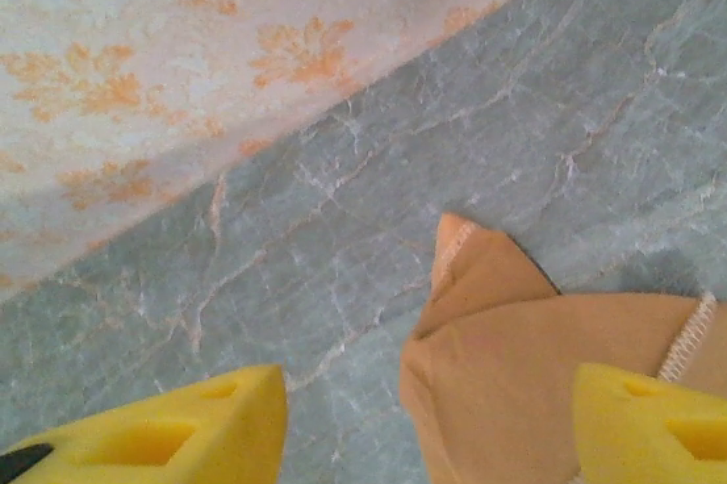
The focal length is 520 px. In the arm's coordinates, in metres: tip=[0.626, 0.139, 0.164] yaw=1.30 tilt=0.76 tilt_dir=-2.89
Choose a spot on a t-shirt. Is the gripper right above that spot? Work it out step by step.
T-shirt: at (513, 371)
Where the gripper would land: (558, 337)
Error right in the picture: about -0.017 m
Error up in the picture: about -0.014 m
Picture right, in the arm's axes = (cos(yaw), sin(yaw)) = (cos(1.30), sin(1.30)) = (0.267, 0.964)
Picture up, in the arm's axes = (-sin(yaw), cos(yaw)) = (-0.964, 0.267)
Move = error right * picture right + error up * picture up = -0.017 * (0.267, 0.964) + (-0.014) * (-0.964, 0.267) = (0.009, -0.020) m
New position = tip + move = (0.626, 0.139) + (0.009, -0.020) = (0.635, 0.119) m
Distance to move = sqrt(0.009^2 + (-0.020)^2) = 0.022 m
Lined up (within 0.02 m)? 0.022 >= 0.02, so no
